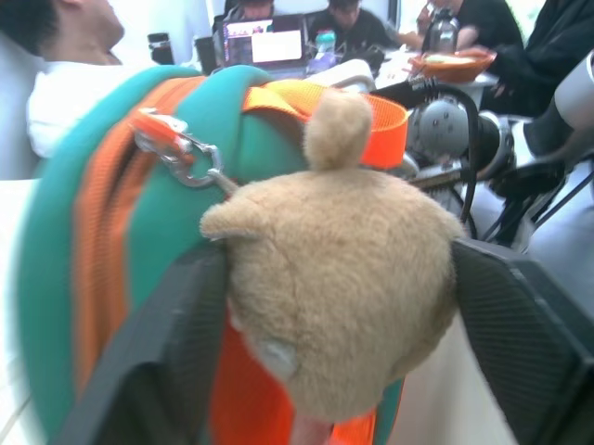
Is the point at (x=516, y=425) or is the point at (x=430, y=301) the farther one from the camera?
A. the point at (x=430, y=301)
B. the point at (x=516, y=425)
A

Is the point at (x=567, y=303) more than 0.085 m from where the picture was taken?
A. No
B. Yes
A

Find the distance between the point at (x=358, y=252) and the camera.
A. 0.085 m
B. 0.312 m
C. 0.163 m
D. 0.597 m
A

